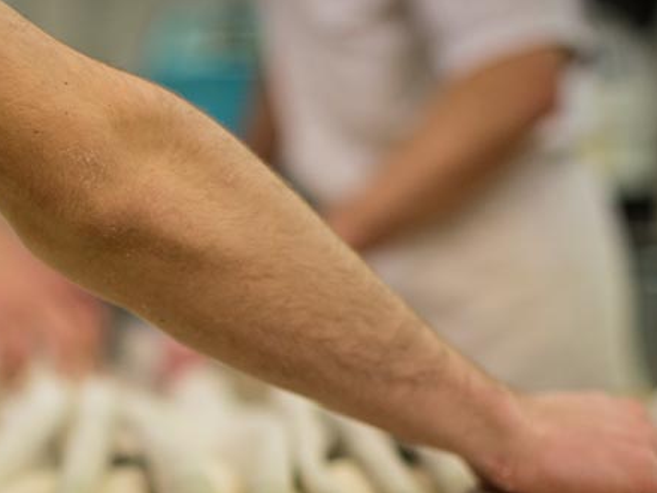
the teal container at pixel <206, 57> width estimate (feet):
0.9
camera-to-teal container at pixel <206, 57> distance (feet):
13.1
